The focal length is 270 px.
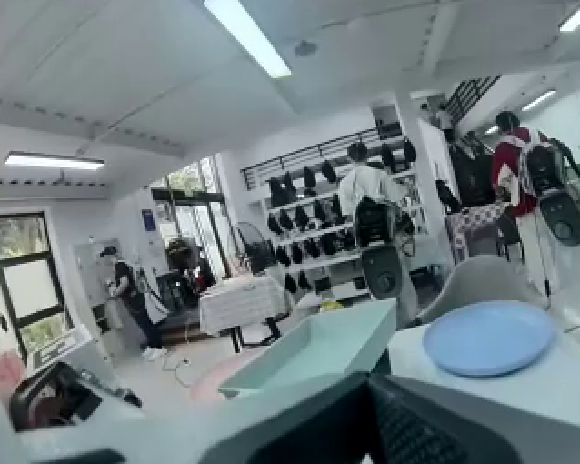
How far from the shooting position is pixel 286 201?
369.5 centimetres

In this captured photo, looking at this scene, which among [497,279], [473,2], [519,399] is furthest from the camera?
[473,2]

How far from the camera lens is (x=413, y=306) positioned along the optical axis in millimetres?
2152

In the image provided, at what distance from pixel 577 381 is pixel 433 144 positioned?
536.7 centimetres

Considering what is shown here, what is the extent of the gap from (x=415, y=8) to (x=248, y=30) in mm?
1682

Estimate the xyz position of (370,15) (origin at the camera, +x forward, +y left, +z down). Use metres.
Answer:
(2.074, -0.584, -1.971)

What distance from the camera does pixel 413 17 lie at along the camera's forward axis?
2248 millimetres

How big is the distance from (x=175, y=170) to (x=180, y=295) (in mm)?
2775

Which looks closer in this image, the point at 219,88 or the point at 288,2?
the point at 288,2

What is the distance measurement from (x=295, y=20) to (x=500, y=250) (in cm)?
349.5

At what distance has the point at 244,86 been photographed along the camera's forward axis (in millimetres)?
3269

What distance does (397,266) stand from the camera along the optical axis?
1.89 m

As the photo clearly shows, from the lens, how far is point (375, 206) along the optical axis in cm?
195.3

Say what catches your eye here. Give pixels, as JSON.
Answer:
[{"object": "pan", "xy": [319, 344]}]

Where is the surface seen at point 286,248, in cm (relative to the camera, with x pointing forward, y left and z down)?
(372.1, 5.3, 21.5)

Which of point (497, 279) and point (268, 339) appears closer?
point (497, 279)

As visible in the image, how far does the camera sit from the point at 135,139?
3.73 metres

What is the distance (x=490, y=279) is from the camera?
936mm
